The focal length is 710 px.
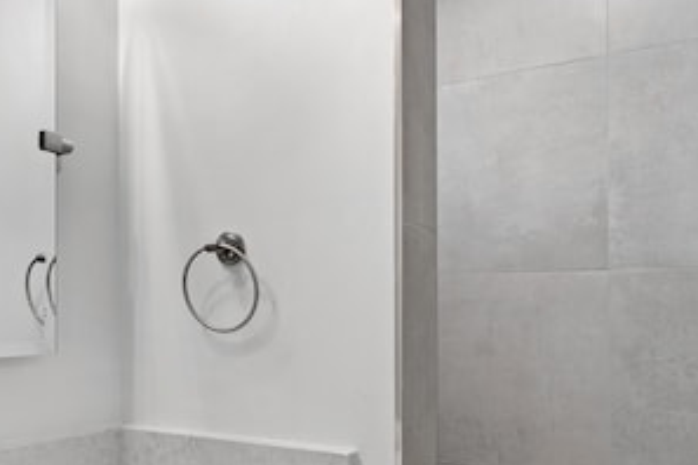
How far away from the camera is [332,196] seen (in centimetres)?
128

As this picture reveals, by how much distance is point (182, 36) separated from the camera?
4.84 ft

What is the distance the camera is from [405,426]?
121 cm

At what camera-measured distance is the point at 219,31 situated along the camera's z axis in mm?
1425

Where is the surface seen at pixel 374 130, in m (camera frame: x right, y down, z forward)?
(0.04, -0.17, 1.25)

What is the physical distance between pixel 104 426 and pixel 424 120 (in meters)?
0.88

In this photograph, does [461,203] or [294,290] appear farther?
[461,203]

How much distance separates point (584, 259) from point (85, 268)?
160 centimetres

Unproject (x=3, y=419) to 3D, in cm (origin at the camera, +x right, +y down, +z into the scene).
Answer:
(-63, 34, 123)

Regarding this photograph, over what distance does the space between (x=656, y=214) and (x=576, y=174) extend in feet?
0.92

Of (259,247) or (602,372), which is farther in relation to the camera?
(602,372)

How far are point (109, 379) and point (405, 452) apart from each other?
0.65 metres

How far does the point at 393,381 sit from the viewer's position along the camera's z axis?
118 centimetres

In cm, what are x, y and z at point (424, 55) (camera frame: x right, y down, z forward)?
(14, -32, 139)

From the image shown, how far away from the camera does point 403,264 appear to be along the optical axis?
123cm

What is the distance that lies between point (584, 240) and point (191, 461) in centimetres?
155

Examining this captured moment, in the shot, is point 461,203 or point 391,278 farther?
point 461,203

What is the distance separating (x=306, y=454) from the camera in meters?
1.20

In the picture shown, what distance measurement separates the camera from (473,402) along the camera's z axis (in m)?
2.49

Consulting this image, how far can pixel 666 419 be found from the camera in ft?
7.16

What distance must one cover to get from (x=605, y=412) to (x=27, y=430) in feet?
5.76
